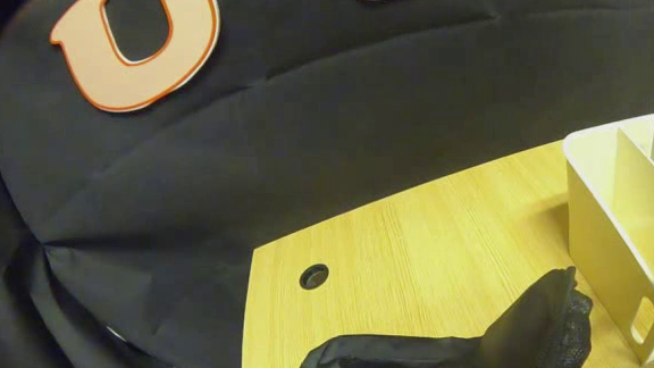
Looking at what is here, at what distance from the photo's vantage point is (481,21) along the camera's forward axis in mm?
449

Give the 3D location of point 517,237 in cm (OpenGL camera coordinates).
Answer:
(27.4, -8.6, -46.8)

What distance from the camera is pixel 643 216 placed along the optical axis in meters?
0.30

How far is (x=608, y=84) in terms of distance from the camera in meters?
0.50

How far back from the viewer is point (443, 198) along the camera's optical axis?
62.4 cm

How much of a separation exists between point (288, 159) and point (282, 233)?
0.20m

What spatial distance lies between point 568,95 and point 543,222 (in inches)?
10.80

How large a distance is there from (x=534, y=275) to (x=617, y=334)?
5.77 inches

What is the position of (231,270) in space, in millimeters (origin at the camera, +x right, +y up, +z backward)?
(-236, -210, -817)

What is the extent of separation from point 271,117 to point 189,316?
0.60 m

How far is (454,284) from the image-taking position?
0.45m

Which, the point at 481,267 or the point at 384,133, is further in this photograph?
the point at 384,133

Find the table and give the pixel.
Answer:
[438,251]

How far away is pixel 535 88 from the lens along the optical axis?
51.9 cm

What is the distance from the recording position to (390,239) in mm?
599

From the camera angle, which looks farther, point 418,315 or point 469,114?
point 469,114

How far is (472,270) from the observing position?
45.9 centimetres
